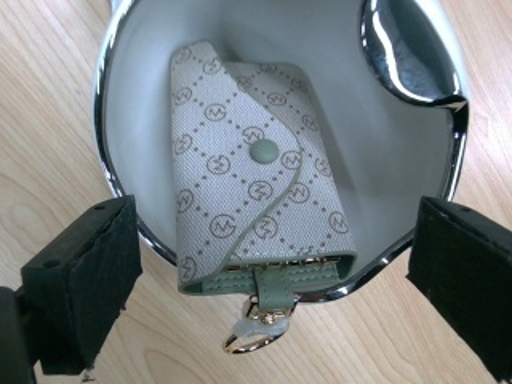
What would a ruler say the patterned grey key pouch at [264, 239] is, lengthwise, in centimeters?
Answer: 12.2
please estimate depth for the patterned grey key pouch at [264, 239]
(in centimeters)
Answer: 11.8
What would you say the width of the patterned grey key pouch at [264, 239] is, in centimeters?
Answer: 5.9
